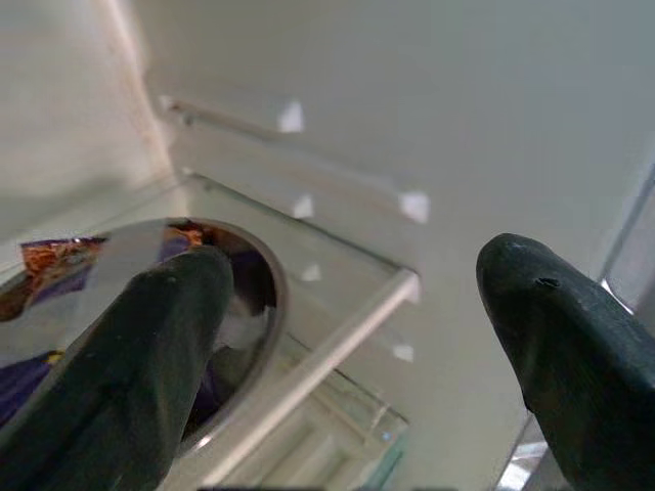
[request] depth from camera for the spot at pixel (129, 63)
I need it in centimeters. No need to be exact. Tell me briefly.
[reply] Depth: 32 cm.
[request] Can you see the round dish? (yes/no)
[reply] Yes
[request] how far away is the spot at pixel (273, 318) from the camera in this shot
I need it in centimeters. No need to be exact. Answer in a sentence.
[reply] It's about 20 cm away.
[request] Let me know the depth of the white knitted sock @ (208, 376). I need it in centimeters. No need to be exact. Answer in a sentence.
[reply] I can't answer that: there isn't a white knitted sock in the photo.
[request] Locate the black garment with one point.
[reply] This image doesn't seem to have a black garment in it.
